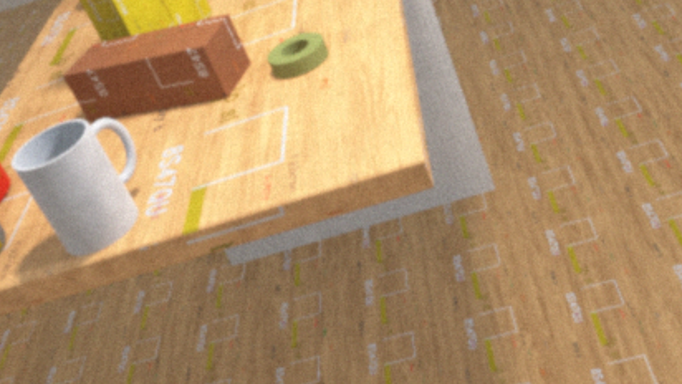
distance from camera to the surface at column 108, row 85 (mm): 1024
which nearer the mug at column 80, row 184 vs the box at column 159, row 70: mug
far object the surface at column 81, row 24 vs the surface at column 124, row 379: surface at column 124, row 379
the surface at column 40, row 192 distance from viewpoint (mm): 791
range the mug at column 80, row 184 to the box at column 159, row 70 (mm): 236
